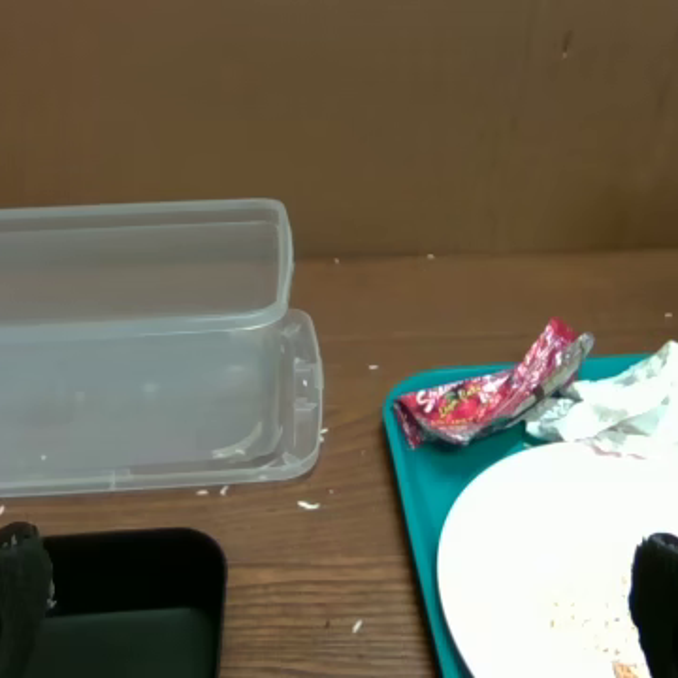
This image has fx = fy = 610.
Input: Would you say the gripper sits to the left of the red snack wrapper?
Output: Yes
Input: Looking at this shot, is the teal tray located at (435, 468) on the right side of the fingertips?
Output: Yes
